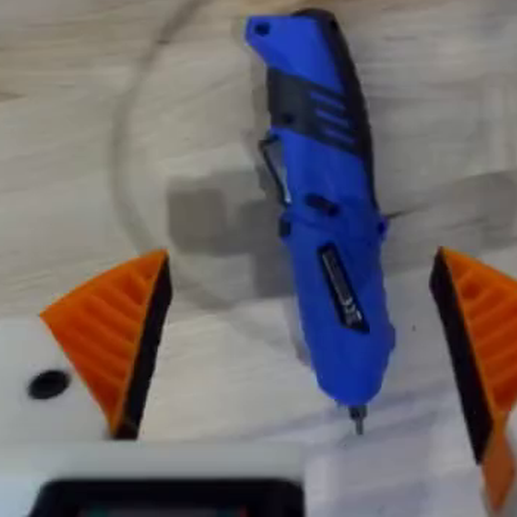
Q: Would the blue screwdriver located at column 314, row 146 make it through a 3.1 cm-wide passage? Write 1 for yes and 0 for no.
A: 0
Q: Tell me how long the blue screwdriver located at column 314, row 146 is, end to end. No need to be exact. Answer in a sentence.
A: Physically, the blue screwdriver located at column 314, row 146 is about 23 cm in length.
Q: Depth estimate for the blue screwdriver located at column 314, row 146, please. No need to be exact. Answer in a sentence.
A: In camera coordinates, the blue screwdriver located at column 314, row 146 has a depth of 26 cm.
